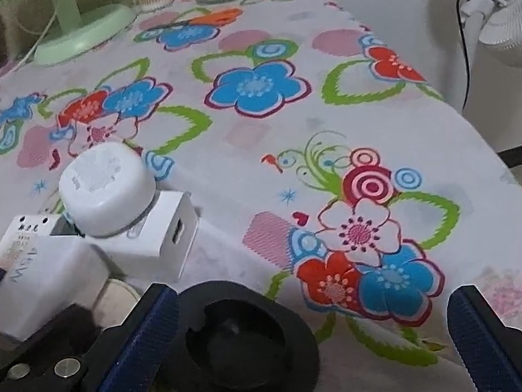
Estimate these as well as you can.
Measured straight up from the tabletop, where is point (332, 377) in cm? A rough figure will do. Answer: Around 0 centimetres.
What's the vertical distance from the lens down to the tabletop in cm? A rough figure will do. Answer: Around 14 centimetres.
